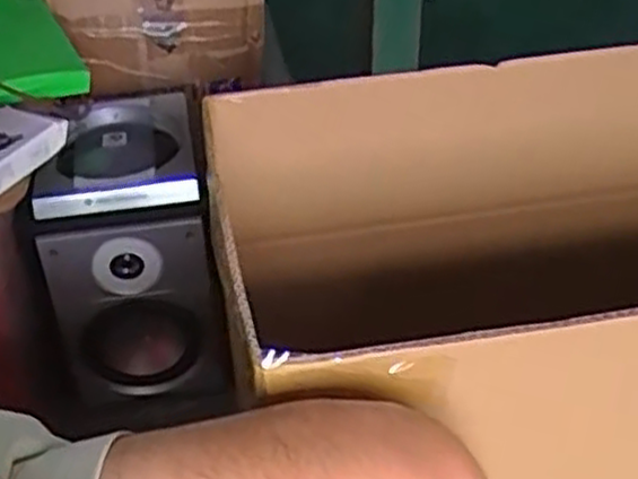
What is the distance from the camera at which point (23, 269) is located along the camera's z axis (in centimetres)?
79.9

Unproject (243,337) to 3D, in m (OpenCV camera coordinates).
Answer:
(-0.041, 0.053, 0.472)

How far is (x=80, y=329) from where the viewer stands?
85.4 cm

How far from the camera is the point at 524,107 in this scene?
0.713 meters

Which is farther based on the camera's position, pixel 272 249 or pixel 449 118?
pixel 272 249

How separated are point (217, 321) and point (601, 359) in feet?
1.440

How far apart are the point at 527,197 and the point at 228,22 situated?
17.02 inches

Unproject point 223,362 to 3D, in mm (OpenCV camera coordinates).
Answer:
(-96, 122, 861)

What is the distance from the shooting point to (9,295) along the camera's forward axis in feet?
2.620

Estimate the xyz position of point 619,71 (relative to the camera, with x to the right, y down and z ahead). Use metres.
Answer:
(0.248, -0.139, 0.708)

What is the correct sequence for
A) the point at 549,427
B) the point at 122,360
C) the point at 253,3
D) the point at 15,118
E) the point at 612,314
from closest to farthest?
the point at 612,314 < the point at 549,427 < the point at 15,118 < the point at 122,360 < the point at 253,3

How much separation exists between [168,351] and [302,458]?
1.639 feet

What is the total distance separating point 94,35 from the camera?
0.966 m

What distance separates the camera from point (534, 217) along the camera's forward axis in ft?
2.618

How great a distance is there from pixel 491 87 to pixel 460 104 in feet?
0.095

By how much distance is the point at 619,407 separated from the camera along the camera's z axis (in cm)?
52.7

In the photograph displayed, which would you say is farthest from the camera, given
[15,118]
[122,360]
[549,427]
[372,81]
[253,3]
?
[253,3]

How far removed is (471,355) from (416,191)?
1.024 ft

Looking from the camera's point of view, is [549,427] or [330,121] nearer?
[549,427]

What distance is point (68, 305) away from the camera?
2.731 ft

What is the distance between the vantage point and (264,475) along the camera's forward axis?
0.386m

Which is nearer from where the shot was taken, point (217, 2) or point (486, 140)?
point (486, 140)

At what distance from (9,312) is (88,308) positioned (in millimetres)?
72
